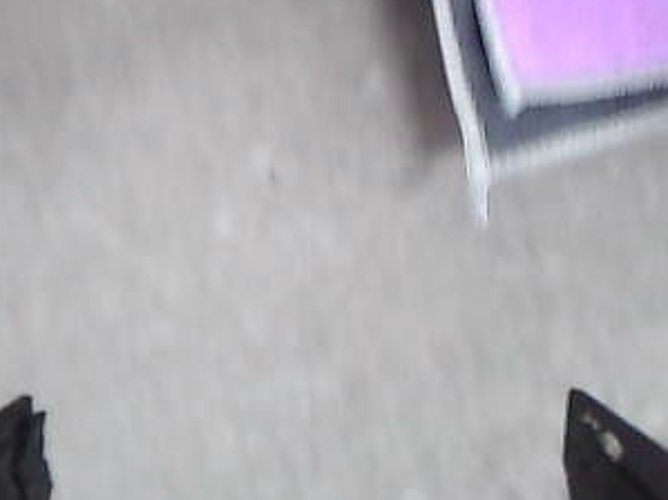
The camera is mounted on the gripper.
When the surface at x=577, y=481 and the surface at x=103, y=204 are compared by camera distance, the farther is the surface at x=103, y=204.
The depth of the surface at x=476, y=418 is 315 millimetres.
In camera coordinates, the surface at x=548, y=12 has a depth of 301 millimetres.
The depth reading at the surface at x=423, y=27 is 307 millimetres.
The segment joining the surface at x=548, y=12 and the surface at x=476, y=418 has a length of 125 millimetres.
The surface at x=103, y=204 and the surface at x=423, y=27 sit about 111 millimetres from each other.
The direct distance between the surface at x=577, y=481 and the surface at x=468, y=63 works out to 186 millimetres.
